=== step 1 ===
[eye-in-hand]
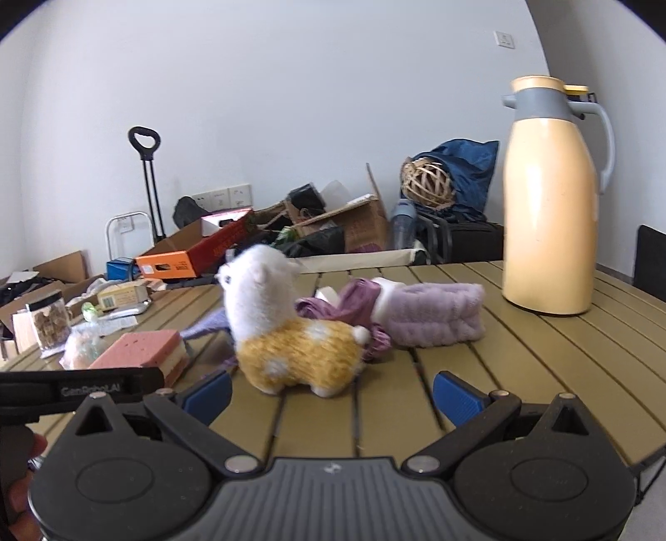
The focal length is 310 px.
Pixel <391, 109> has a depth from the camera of 100.9 cm.
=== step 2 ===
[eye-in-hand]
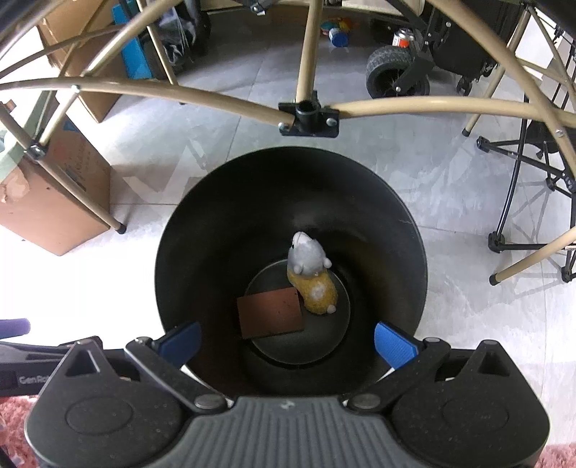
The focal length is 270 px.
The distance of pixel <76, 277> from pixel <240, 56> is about 85.8 cm.
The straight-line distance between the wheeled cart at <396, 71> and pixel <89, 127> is 100.0 cm.
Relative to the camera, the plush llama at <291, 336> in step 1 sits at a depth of 23.6 cm.
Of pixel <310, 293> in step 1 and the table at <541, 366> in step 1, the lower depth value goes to the table at <541, 366> in step 1.
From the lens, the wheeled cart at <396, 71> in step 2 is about 50.5 cm away.
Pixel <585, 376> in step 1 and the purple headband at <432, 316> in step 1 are 16.4 cm apart.
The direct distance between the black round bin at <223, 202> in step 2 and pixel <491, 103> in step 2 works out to 25.8 cm.
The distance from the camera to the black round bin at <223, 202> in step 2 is 25.4 cm.
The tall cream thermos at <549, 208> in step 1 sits 29.3 cm from the camera.
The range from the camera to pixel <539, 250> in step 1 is 31.9 cm.
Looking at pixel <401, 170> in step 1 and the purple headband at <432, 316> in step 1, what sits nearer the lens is the purple headband at <432, 316> in step 1.
